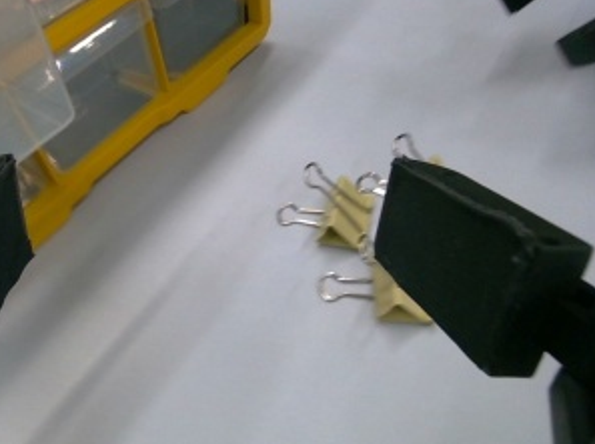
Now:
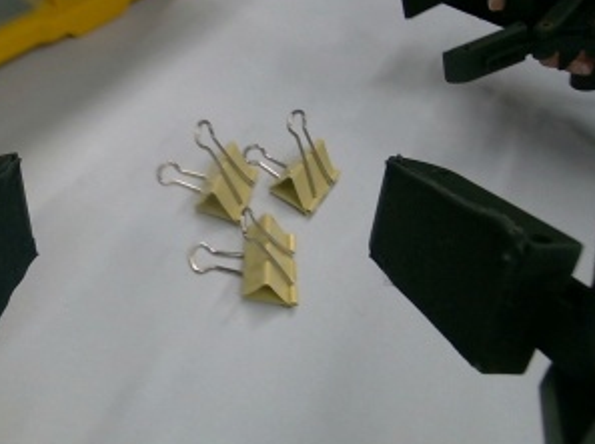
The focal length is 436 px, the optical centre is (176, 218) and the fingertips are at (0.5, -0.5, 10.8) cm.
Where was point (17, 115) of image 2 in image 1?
[150, 188]
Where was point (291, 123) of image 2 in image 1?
[397, 147]
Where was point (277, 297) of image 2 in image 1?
[411, 315]
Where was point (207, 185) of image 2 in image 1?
[325, 219]
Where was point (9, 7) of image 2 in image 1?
[134, 102]
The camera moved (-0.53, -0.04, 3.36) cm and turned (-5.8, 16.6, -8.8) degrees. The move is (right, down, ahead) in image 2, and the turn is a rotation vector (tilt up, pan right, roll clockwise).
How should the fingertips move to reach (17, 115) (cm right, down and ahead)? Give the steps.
Same point in image 1: (150, 188)
Lens distortion: small
Without the rotation = (150, 188) rotated by (5.8, -16.6, 8.8) degrees = (25, 126)
Shift in y = 126 - 115 = 11 px
Pixels from centre = 126 - 218 = -92 px
Depth = (focal length * move down - pixels from centre * move ahead) / shift = (436 * (-0.04) - (-92) * 3.36) / 11 = (-17.44 - (-309.12)) / 11 = 291.68 / 11 = 26.5 cm
Right of the camera = (x - centre x) * depth / focal length = (17 - 176) * 26.5 / 436 = -9.7 cm
Down from the camera = (y - centre y) * depth / focal length = (115 - 218) * 26.5 / 436 = -6.3 cm
Offset = (right, down, depth) - fingertips = (-9.7, -6.3, 26.5) - (0.5, -0.5, 10.8) = (-10.2, -5.8, 15.7) cm
Between the fingers? no
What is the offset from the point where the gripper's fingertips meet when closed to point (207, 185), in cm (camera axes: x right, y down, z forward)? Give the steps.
Same point in image 1: (325, 219)
Lens distortion: small
Without the rotation = (325, 219) rotated by (5.8, -16.6, 8.8) degrees = (195, 188)
Shift in x = 195 - 207 = -12 px
Pixels from centre = 195 - 176 = 19 px
Depth = (focal length * move right - pixels from centre * move ahead) / shift = (436 * (-0.53) - 19 * 3.36) / (-12) = (-231.08 - 63.84) / (-12) = -294.92 / (-12) = 24.6 cm
Right of the camera = (x - centre x) * depth / focal length = (207 - 176) * 24.6 / 436 = 1.7 cm
Down from the camera = (y - centre y) * depth / focal length = (185 - 218) * 24.6 / 436 = -1.9 cm
Offset = (right, down, depth) - fingertips = (1.7, -1.9, 24.6) - (0.5, -0.5, 10.8) = (1.2, -1.4, 13.8) cm
Between the fingers? no
